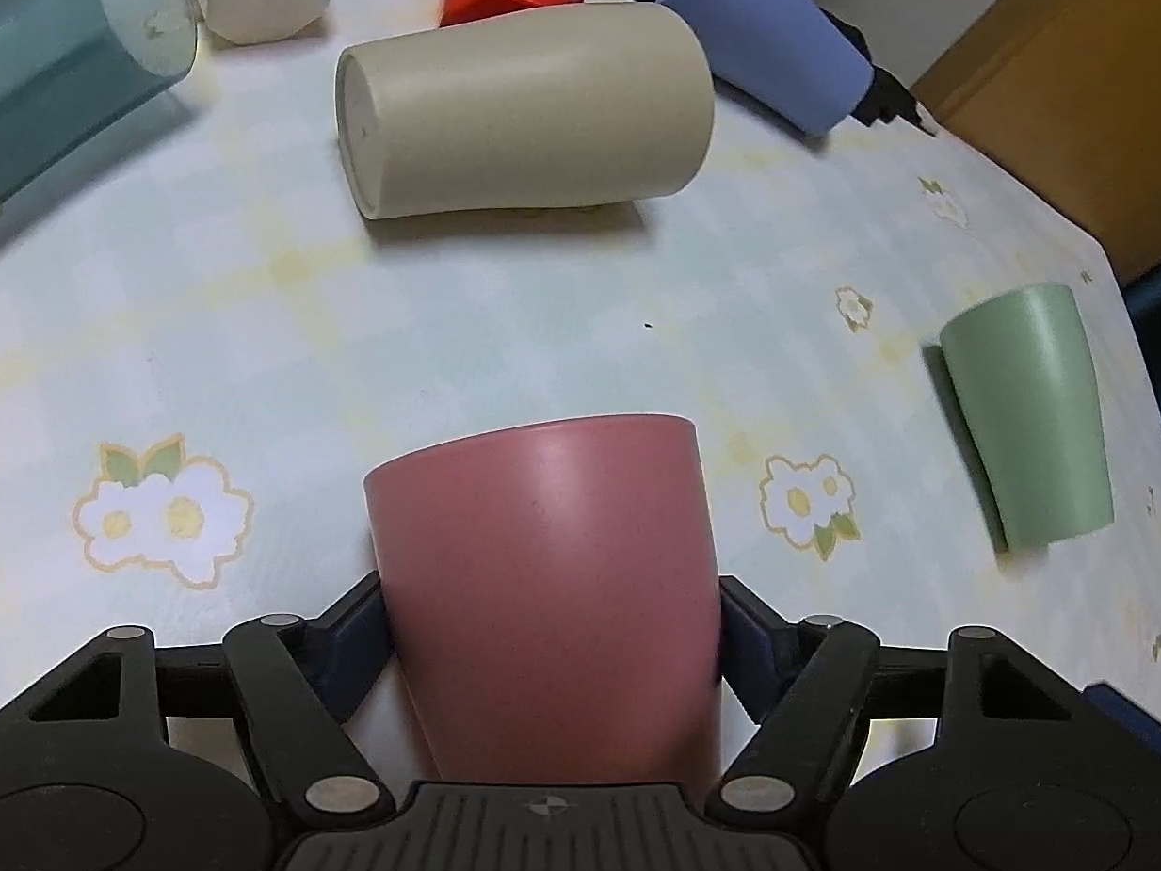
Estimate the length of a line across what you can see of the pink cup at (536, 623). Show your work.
Physical size ≈ 6.1 cm
Endpoints: (396, 644), (717, 598)
Size in the image = √((717 − 396)² + (644 − 598)²) = 324 px
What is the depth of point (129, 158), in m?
0.181
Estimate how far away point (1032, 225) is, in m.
0.436
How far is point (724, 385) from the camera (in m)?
0.238
